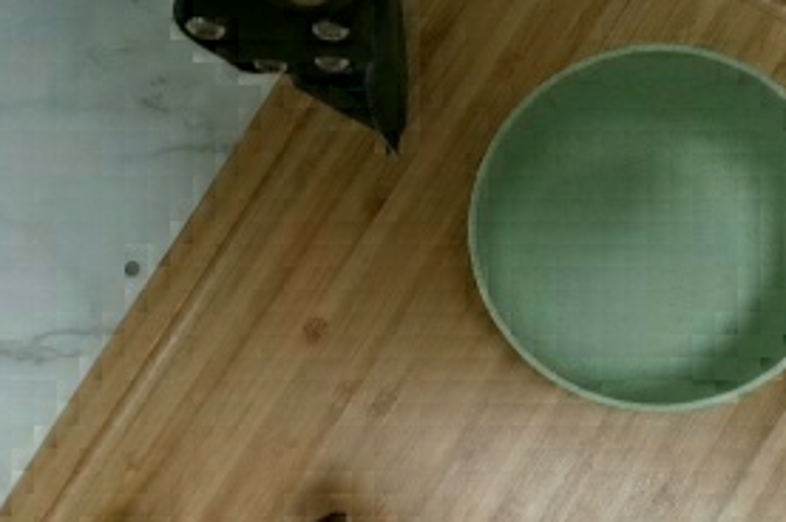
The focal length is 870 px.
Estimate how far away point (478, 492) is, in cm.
31.3
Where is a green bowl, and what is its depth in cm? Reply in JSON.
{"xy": [659, 214], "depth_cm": 31.7}
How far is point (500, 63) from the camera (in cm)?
33.2
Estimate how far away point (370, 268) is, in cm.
32.6
